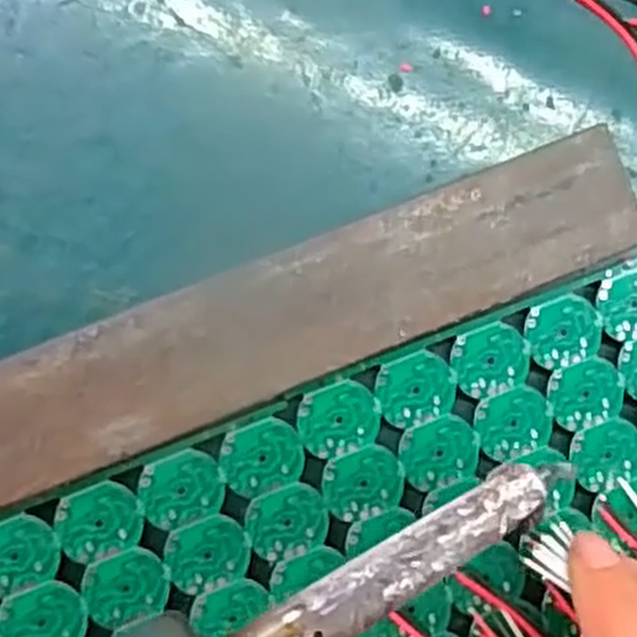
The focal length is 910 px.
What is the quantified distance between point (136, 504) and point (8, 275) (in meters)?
0.069

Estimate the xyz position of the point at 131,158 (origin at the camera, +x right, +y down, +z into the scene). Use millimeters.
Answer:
(-48, -43, 253)

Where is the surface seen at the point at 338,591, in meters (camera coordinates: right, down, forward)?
(0.004, 0.051, 0.171)

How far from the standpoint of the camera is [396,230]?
0.239m

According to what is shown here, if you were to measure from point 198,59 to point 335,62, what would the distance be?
0.036 metres

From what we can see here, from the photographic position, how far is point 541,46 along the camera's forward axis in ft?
0.827

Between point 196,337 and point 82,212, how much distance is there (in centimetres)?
4.6

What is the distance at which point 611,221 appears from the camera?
0.777 ft

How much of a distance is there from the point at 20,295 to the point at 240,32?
0.298 ft

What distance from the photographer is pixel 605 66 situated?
25.2 cm

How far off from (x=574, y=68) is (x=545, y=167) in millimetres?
36

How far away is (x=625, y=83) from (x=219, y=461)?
0.154m

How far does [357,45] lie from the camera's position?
253mm

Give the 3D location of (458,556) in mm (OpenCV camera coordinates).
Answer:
(29, 48, 184)

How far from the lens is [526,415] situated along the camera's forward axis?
0.247 m

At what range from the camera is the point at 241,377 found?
0.242 m

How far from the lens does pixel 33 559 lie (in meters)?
0.248

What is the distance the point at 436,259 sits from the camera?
9.35 inches
